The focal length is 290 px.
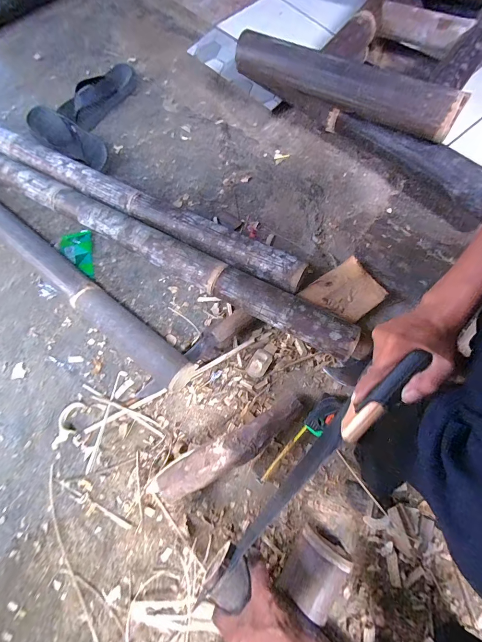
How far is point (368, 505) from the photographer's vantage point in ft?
1.578

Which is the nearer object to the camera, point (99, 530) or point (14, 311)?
point (99, 530)

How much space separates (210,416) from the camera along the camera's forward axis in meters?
0.565

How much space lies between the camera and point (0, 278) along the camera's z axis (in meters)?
0.690

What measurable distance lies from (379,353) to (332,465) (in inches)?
10.80

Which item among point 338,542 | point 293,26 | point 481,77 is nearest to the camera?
point 338,542

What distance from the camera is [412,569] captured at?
1.482 ft

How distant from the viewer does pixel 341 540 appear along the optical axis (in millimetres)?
478

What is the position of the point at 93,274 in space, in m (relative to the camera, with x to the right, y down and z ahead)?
(-0.348, -0.111, 0.678)

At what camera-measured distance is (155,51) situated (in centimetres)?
90.4

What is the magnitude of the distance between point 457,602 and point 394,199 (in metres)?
0.748

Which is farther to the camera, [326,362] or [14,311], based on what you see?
[14,311]

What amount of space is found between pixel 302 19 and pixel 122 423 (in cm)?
121.3

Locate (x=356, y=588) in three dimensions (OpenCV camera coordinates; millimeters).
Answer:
(184, 424, 456)

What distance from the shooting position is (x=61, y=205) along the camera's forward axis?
2.172 ft

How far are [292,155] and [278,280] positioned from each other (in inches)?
15.31

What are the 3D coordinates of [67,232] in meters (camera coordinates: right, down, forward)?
(-0.432, -0.220, 0.717)

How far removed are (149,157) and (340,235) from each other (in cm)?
55.8

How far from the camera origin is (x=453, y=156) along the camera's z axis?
56.4 cm

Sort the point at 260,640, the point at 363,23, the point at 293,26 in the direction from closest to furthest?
the point at 260,640
the point at 363,23
the point at 293,26

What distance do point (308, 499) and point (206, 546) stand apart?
19.2cm

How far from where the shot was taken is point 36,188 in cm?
67.5

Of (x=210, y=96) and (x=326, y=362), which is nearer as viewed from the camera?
(x=326, y=362)
